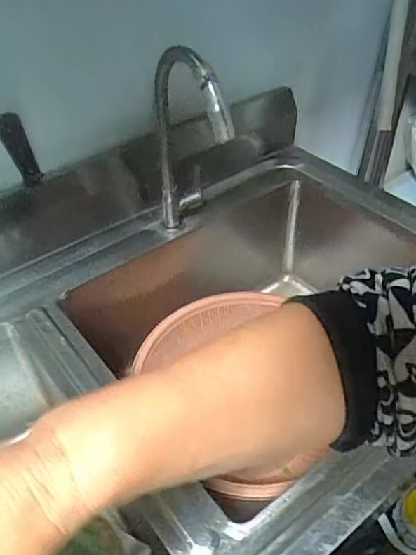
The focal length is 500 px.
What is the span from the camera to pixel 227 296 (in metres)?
0.862

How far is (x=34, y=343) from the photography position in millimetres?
643

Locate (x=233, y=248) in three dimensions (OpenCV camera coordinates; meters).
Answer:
(0.051, -0.057, 0.996)

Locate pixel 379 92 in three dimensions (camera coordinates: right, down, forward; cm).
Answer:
(35.0, -37.7, 104.0)

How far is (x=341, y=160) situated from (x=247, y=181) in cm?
48.7

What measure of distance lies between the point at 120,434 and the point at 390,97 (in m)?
1.057

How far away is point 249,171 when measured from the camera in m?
0.928

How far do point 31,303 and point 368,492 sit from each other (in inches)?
19.27

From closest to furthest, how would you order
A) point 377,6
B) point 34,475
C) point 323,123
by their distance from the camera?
point 34,475 < point 377,6 < point 323,123

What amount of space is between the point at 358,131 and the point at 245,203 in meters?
0.441

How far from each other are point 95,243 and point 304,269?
1.494ft

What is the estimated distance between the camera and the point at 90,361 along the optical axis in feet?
2.039

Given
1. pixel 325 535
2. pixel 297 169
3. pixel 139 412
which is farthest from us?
pixel 297 169

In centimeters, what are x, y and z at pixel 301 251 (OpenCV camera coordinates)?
(19.1, -5.3, 103.0)

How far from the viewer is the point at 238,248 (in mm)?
995

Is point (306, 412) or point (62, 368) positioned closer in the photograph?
point (306, 412)

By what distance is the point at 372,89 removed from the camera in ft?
3.369

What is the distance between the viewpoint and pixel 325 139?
120.5 cm

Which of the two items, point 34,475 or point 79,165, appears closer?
point 34,475

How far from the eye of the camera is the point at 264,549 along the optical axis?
45.3cm

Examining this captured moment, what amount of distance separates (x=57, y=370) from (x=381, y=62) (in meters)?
0.771

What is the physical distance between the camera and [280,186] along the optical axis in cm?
92.4
